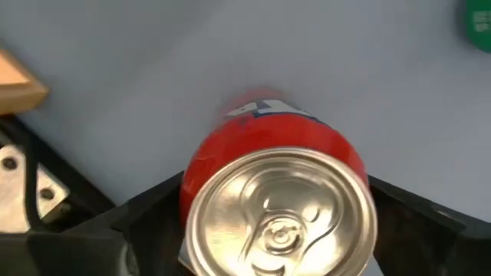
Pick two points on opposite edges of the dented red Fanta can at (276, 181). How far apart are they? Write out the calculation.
True size ~ 5.8 cm
Edges: (182, 181), (367, 181)
Size in pixels = 367 - 182 = 185 px
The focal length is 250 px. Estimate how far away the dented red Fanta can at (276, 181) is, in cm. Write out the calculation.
Depth = focal length * true size / size in pixels = 250 * 5.8 / 185 = 7.8 cm
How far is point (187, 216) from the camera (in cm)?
7.8
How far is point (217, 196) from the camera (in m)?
0.074
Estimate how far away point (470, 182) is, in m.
0.199
